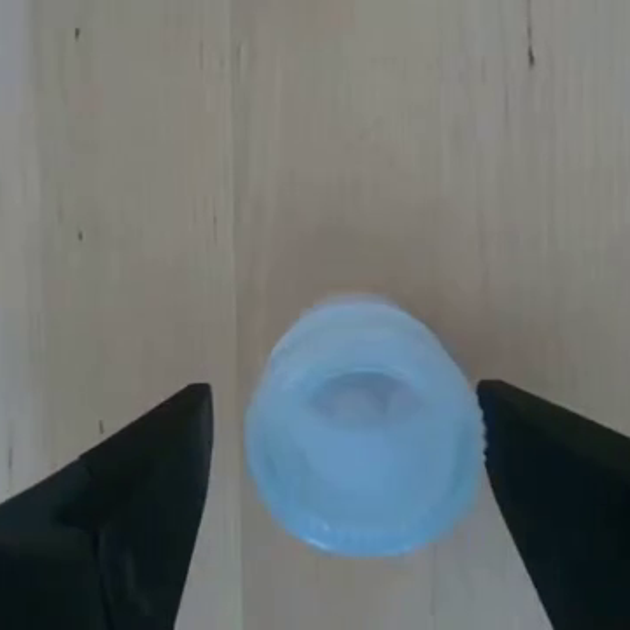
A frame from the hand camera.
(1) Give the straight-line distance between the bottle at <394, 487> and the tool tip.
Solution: 0.7 in
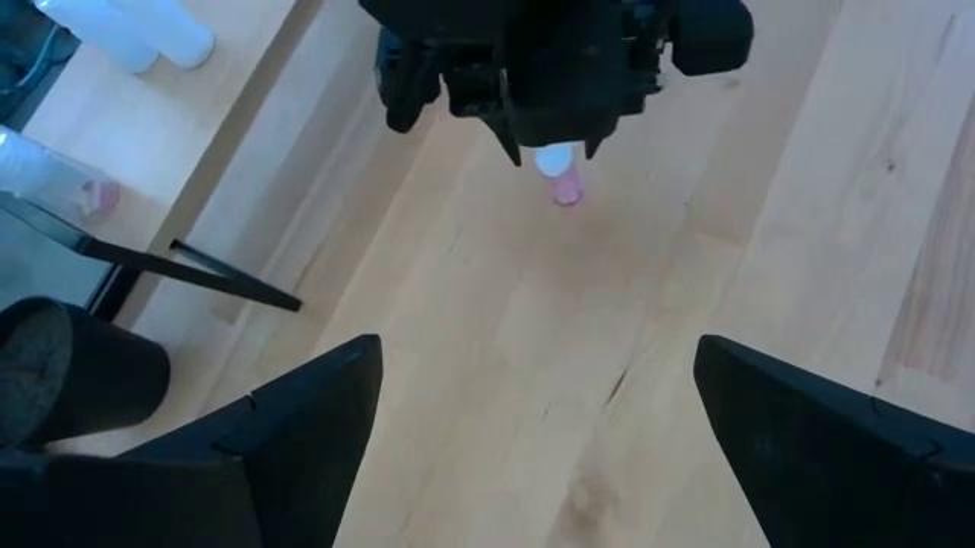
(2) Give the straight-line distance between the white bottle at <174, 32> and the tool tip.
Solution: 14.1 in
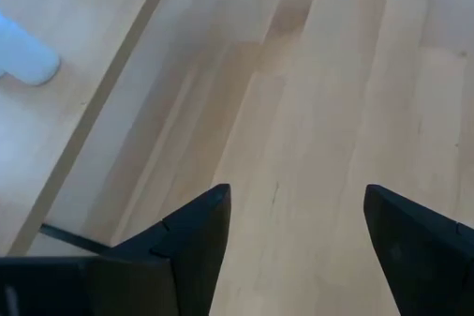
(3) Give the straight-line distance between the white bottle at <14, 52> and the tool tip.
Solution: 9.5 in
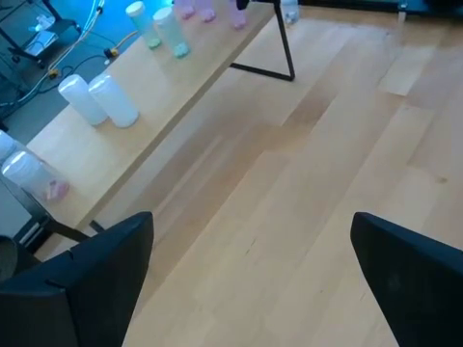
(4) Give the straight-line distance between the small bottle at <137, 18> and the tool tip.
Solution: 17.2 in
